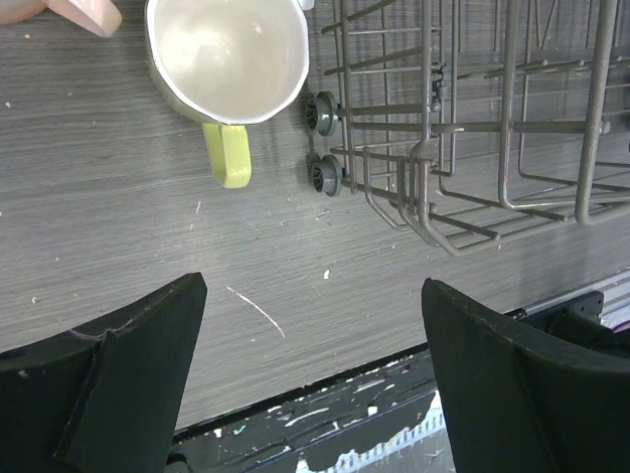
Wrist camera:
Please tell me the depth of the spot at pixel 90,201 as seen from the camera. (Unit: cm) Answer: 28.7 cm.
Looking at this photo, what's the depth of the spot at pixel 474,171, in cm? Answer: 43.2 cm.
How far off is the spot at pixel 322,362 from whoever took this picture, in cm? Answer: 40.8 cm.
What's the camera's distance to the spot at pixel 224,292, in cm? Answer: 34.7 cm.
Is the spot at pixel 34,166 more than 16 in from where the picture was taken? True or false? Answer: False.
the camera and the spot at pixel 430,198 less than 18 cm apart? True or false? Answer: False.
